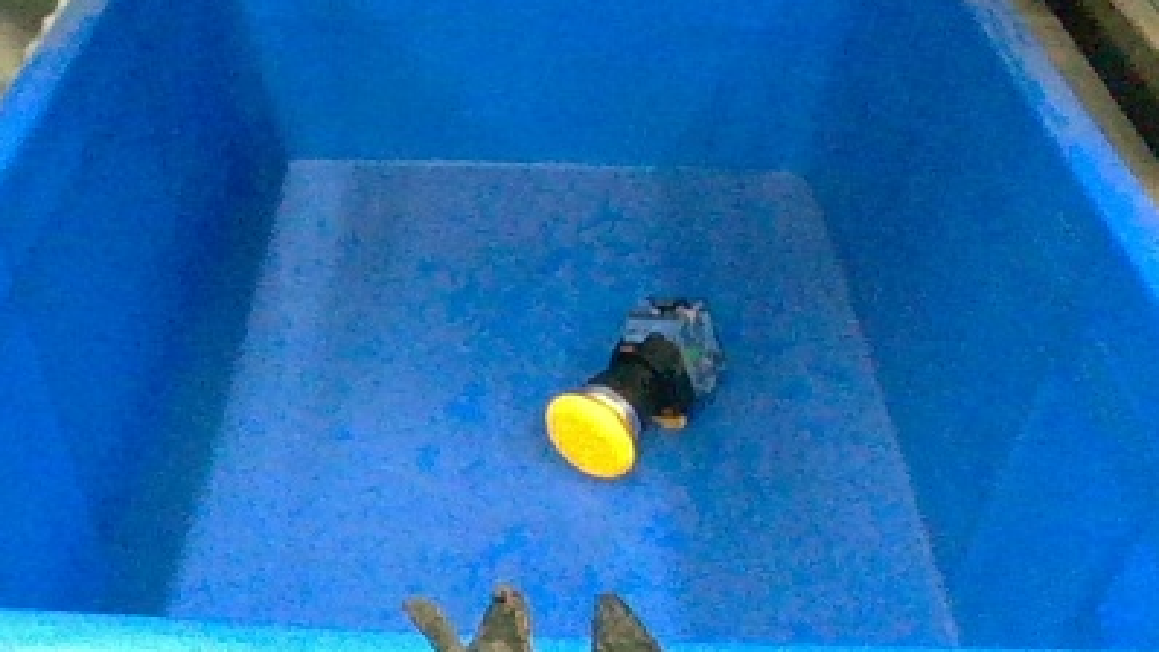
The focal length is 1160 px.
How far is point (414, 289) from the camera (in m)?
0.570
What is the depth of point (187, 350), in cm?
50.5
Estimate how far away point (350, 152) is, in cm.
65.1
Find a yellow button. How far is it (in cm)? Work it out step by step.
Position in the image: (592, 432)
Endpoints: (557, 397), (627, 467)
Span in the image = sqrt((627 - 557)^2 + (467 - 397)^2) = 99 px
Physical span ≈ 3.9 cm
Depth = focal length * physical span / span in the image = 1160 * 3.9 / 99 = 45.7 cm
